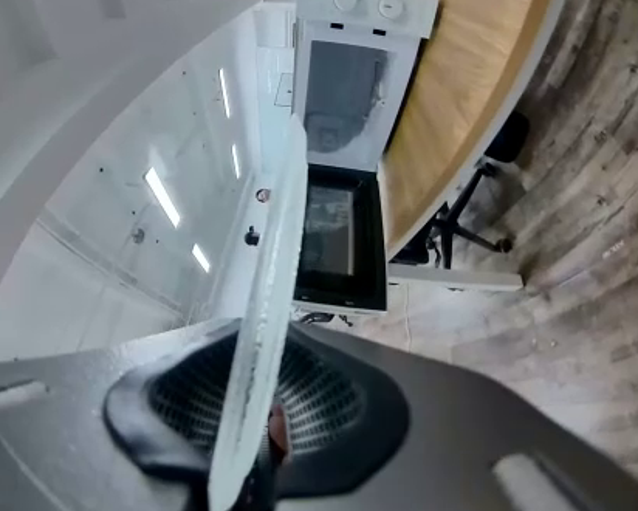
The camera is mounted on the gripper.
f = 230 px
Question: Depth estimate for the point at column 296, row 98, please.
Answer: roughly 43.7 cm

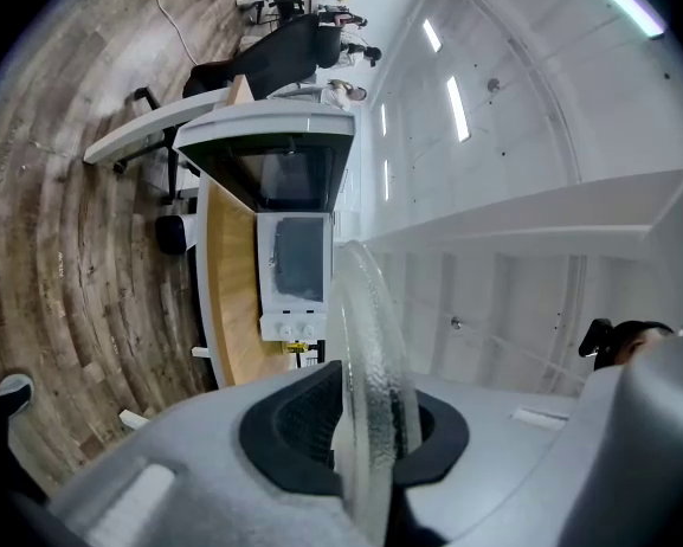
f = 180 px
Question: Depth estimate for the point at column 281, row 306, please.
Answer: roughly 58.2 cm

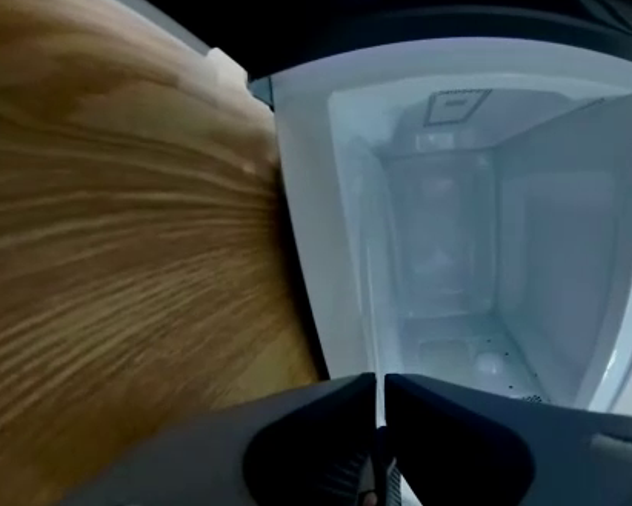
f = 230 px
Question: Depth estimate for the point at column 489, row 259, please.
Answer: roughly 30.0 cm

